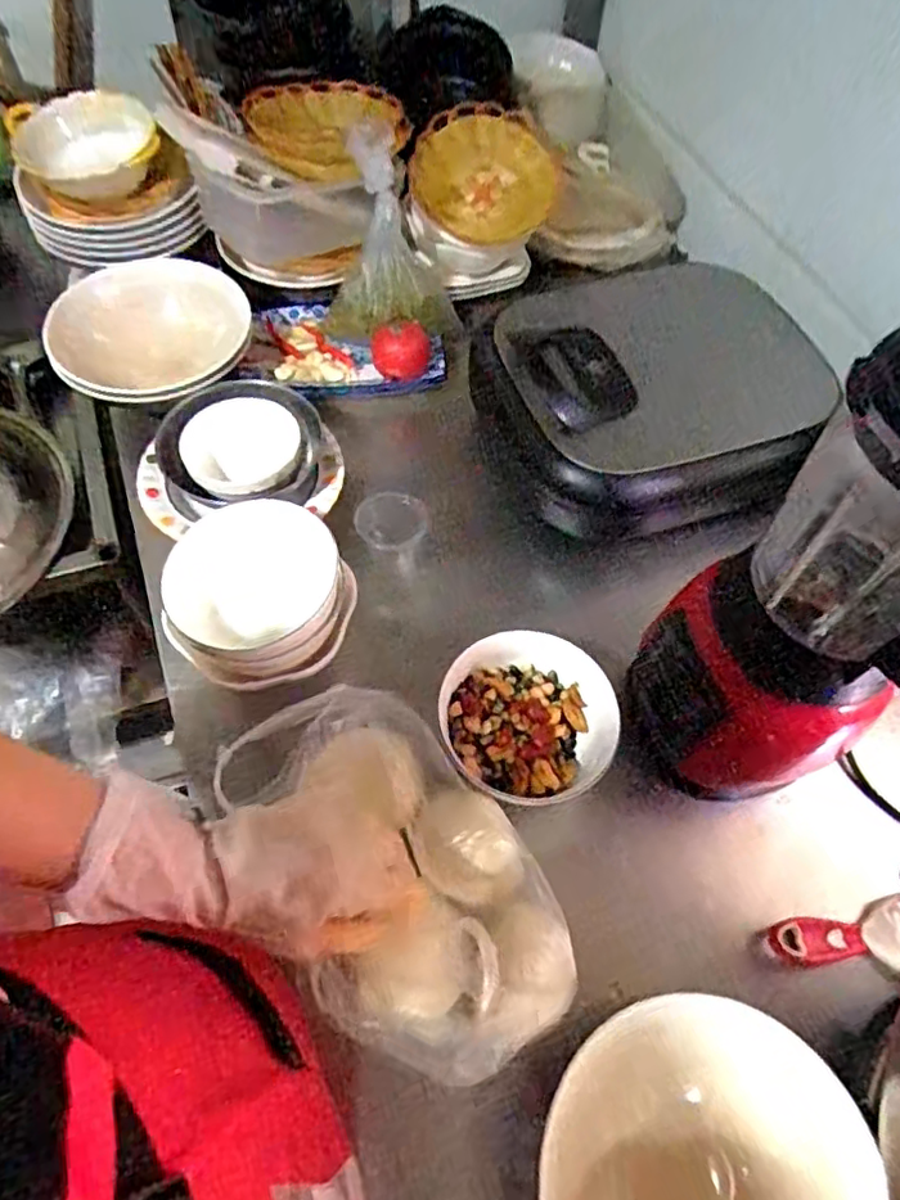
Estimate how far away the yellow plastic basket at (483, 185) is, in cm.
90.8
